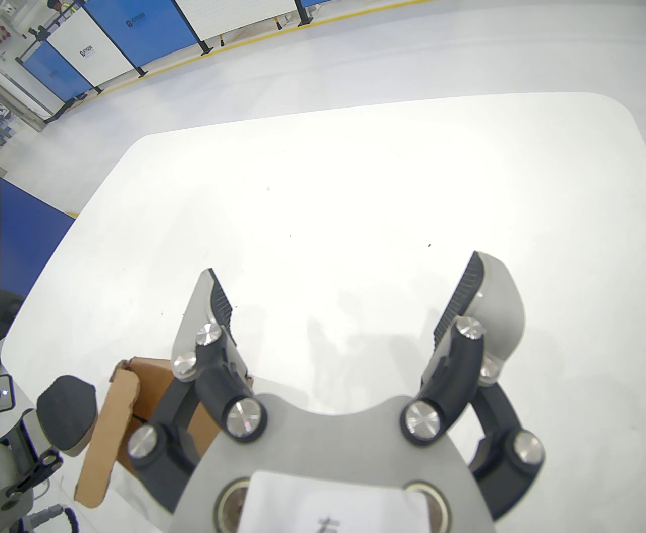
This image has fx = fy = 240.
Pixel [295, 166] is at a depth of thirty-eight centimetres.
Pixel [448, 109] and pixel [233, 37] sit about four hundred twelve centimetres from each other.
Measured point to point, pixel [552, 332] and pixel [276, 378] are twenty-five centimetres apart.
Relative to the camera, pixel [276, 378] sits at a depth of twenty-four centimetres.
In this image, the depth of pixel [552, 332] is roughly twenty centimetres.
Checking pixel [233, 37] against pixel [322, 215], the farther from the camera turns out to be pixel [233, 37].
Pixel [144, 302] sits thirty-four centimetres from the camera.
